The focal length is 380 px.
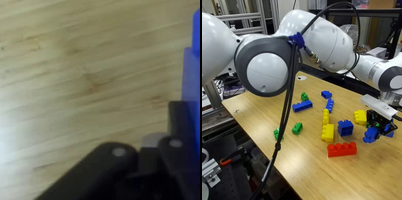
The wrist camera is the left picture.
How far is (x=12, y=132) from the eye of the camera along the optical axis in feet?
0.829

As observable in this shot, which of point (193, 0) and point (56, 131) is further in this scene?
point (56, 131)

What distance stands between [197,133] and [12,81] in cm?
14.7

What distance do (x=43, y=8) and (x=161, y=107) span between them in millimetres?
93

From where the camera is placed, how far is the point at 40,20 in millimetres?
237

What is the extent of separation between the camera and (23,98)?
0.813 ft

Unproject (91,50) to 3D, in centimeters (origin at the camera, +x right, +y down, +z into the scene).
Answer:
(-0.5, -3.1, 23.6)

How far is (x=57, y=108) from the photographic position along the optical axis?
0.806 ft

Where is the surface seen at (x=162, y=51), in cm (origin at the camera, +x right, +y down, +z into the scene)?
(3.8, -3.0, 22.9)

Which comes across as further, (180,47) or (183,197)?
(180,47)

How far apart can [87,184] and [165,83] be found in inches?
5.40

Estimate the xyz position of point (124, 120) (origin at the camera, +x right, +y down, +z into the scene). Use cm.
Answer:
(1.5, 1.3, 24.0)

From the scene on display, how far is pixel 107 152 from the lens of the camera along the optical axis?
12.0 centimetres

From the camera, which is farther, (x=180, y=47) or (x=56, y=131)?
(x=56, y=131)

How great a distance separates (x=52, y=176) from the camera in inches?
9.99

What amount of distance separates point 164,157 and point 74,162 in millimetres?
139

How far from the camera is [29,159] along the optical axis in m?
0.254

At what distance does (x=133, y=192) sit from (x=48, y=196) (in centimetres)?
2.9

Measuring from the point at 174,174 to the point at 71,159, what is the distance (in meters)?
0.154

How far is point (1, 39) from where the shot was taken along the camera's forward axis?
0.798 feet

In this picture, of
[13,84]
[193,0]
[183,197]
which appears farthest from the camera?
[13,84]

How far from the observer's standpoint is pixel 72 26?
0.235 meters

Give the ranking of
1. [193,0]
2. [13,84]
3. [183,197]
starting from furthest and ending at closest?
1. [13,84]
2. [193,0]
3. [183,197]
